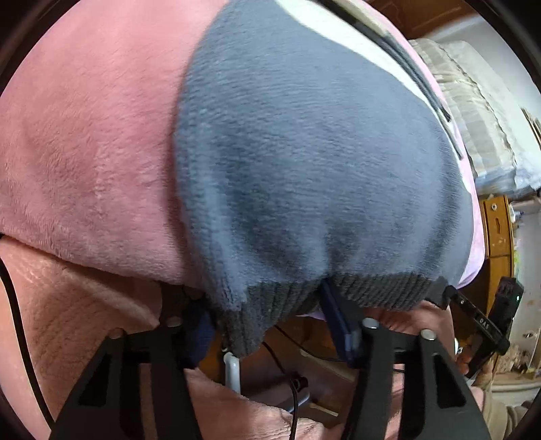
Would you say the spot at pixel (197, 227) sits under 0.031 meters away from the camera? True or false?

False.

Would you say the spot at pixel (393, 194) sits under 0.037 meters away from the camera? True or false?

False.

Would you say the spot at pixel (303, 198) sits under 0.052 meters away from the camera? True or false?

False.

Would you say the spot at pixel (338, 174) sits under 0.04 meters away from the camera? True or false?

False.

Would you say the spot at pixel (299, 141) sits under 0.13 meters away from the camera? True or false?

True.

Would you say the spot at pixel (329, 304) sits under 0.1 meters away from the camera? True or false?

True.

